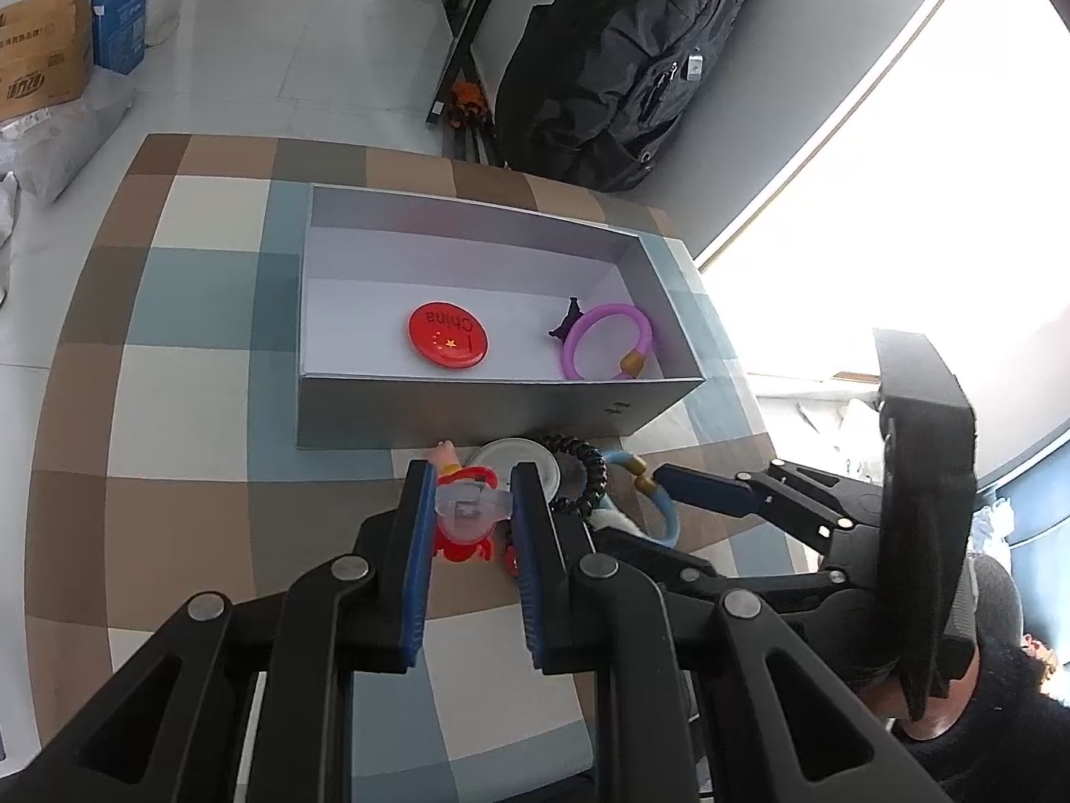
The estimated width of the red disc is 4.2 centimeters.
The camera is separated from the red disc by 23.9 centimeters.
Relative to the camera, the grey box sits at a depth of 23.3 centimeters.
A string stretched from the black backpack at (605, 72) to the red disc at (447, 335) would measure 39.5 centimeters.
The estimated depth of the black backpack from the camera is 43.3 centimeters.
